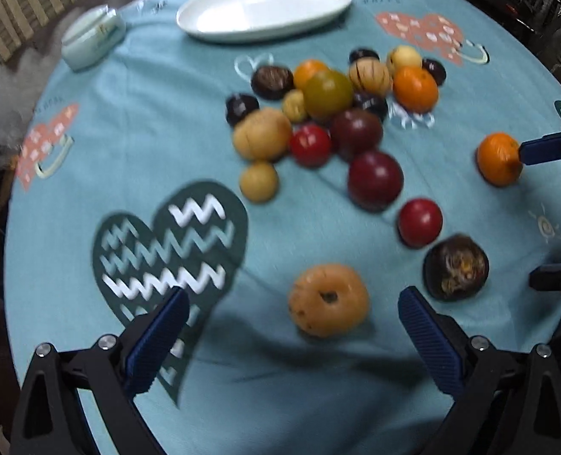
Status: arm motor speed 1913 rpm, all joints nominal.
What depth does the camera see the white dish located at 264,7 at?

roughly 28.6 cm

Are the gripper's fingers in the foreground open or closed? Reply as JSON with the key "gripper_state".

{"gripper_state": "open"}

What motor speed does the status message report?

1913 rpm

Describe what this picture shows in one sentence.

Dark gripper fingers reach over a table with a patterned blue cloth, where round fruit-like items in orange, red, tan and dark colours are scattered near a white dish.

distance from camera to the worktop located at 79,181?

roughly 21.2 cm

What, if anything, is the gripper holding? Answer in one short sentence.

The gripper isn't holding anything.

